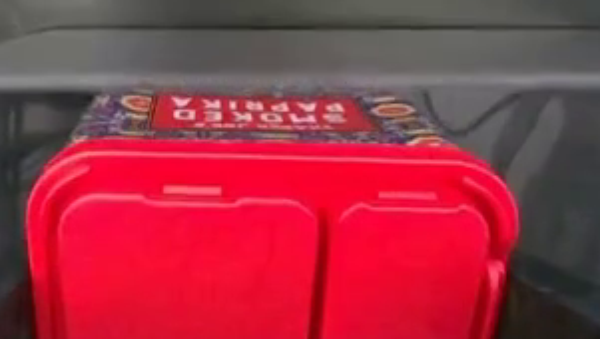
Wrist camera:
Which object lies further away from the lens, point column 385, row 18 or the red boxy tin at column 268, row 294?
point column 385, row 18
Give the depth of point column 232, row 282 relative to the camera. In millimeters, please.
84 mm
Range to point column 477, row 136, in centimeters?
18 cm
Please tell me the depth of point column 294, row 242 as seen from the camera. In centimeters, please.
8 cm
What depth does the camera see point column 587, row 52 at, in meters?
0.17 m
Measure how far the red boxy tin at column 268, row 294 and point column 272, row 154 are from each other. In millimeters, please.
18 mm
